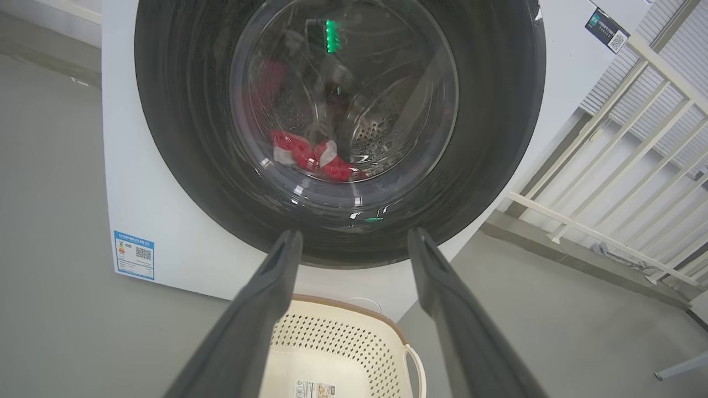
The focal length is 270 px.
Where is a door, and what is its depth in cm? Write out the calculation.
Position in the image: (182, 139)
Endpoints: (151, 134), (531, 134)
Size in pixels = 531 - 151 = 380 px
Physical size ≈ 48.4 cm
Distance from the camera = focal length × physical size / size in pixels = 270 × 48.4 / 380 = 34.4 cm
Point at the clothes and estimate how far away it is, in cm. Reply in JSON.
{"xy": [309, 154], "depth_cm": 47.9}
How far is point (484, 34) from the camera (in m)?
0.291
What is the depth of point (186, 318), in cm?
50.4
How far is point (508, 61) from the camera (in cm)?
30.0
